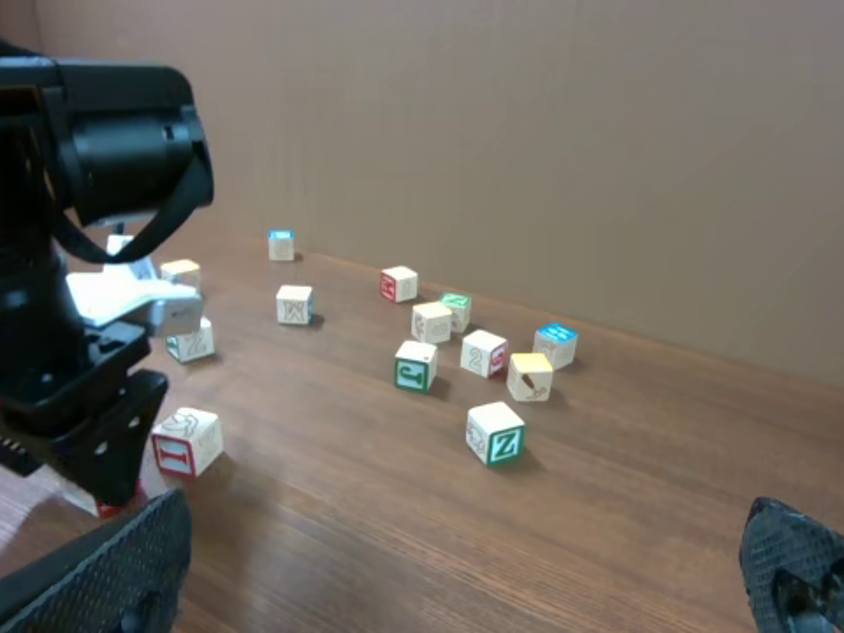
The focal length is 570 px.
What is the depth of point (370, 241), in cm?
73.7
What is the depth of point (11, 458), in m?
0.31
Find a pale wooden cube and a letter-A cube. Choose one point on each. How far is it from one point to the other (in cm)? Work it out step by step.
Pale wooden cube: at (530, 366), depth ~ 47.5 cm
Letter-A cube: at (415, 357), depth ~ 47.1 cm
Difference across the image ~ 9.5 cm
Depth difference = 47.5 - 47.1 = 0.4 cm
Straight-line distance = sqrt(difference across the image**2 + depth difference**2) = sqrt(9.5**2 + 0.4**2) = 9.5 cm
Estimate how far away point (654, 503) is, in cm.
38.1
